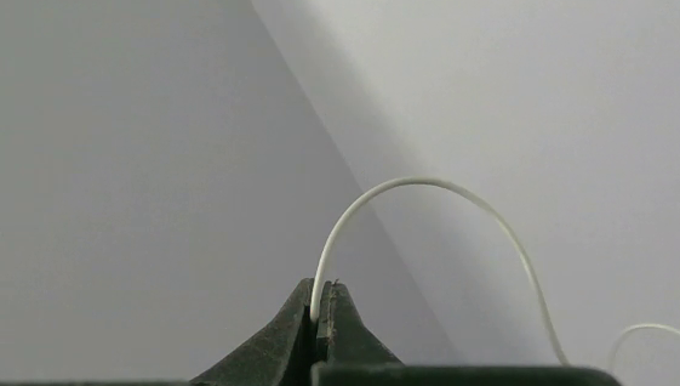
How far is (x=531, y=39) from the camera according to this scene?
32.3 cm

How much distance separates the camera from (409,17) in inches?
16.84

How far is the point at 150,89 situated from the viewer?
747mm

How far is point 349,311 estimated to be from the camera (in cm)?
11.4

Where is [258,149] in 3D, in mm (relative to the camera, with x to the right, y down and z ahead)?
(-120, -62, 785)

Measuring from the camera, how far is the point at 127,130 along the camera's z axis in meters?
0.74

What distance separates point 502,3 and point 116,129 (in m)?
0.58

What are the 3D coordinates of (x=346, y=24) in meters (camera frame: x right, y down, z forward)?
(0.006, -0.168, 0.543)

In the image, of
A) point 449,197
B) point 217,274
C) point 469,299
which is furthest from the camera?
point 217,274

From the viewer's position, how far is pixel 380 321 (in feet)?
2.74

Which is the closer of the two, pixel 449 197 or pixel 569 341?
pixel 569 341

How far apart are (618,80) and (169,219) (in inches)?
24.68

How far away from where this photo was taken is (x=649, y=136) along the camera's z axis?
0.924 feet

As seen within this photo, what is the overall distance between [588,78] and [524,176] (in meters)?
0.11

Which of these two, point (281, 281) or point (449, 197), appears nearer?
point (449, 197)

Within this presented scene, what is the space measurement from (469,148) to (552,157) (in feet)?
0.32

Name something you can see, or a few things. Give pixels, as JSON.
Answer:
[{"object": "white cable", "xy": [427, 180]}]

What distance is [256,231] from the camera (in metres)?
0.79
